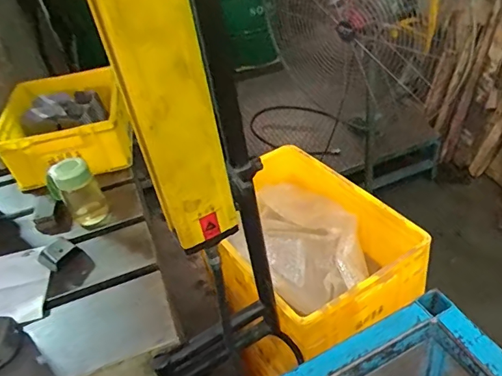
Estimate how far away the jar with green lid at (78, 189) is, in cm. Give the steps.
Edges: (59, 161), (95, 226)
Real size ≈ 14.4 cm
Apparent size = √((95 − 59)² + (226 − 161)²) = 74 px
Focal length ≈ 460 px
Depth = focal length × real size / apparent size = 460 × 14.4 / 74 = 89.5 cm
